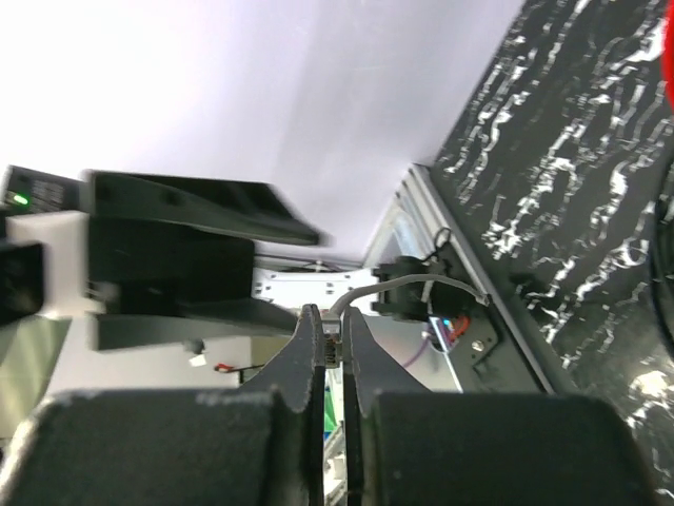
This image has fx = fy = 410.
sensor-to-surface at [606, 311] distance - 42.2 cm
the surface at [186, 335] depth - 22.6 cm
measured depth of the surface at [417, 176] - 79.7 cm
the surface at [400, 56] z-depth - 66.2 cm
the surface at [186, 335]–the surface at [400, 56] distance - 59.8 cm
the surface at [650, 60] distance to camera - 41.2 cm
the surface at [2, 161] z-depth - 67.2 cm
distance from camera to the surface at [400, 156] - 80.5 cm
